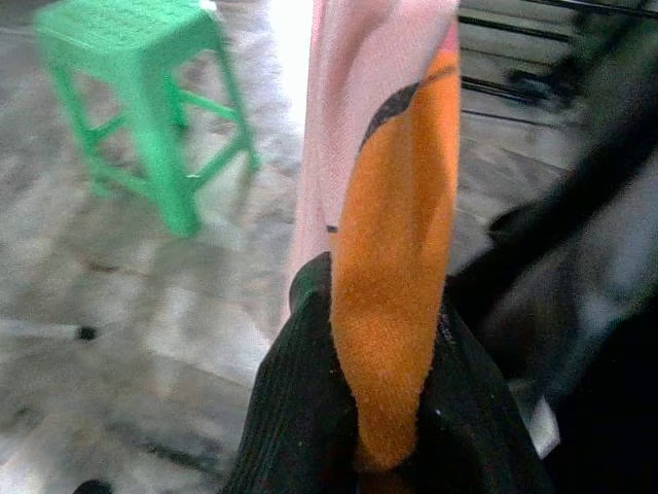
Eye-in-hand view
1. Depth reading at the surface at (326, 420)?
5.3 cm
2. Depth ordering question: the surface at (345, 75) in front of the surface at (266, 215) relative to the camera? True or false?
True
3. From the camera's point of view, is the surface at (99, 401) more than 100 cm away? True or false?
False
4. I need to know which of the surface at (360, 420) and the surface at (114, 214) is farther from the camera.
The surface at (114, 214)
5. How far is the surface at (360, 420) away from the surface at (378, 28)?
5.6 cm
